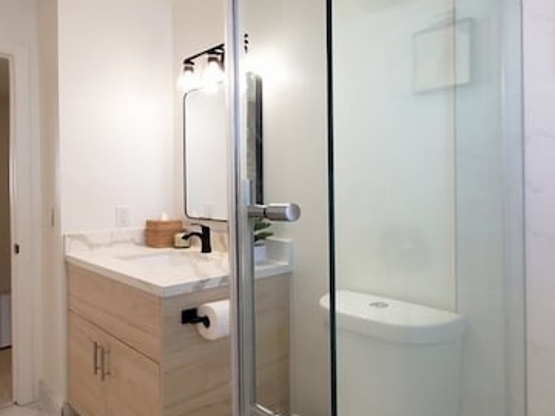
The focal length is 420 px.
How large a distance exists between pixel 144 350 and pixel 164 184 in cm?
113

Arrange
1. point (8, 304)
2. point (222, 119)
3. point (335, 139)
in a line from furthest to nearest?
point (8, 304) → point (222, 119) → point (335, 139)

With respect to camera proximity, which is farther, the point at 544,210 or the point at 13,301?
the point at 13,301

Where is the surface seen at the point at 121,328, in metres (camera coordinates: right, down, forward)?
(-0.57, 0.45, 1.65)

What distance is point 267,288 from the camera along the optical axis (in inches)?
30.4

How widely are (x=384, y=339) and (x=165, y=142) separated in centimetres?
188

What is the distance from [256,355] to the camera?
2.52ft

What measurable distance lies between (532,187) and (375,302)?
0.48m

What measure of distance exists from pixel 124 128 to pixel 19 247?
813mm

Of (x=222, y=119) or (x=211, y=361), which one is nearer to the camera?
(x=211, y=361)

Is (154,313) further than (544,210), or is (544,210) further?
(154,313)

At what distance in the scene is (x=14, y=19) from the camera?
2.31m

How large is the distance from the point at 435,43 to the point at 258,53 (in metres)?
0.40

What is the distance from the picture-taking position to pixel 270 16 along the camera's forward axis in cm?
75

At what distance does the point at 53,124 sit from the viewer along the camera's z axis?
85.2 inches

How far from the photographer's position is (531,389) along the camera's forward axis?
94cm

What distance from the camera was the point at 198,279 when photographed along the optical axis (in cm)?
147

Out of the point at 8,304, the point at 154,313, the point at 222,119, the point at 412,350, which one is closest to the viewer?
the point at 412,350

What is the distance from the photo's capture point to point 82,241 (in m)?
2.16

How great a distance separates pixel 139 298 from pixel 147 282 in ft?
0.37

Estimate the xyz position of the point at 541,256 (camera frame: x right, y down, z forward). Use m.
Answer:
(0.62, 0.11, 0.91)

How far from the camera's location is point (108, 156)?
2250mm

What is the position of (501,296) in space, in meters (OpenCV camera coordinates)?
(0.56, 0.22, 0.98)
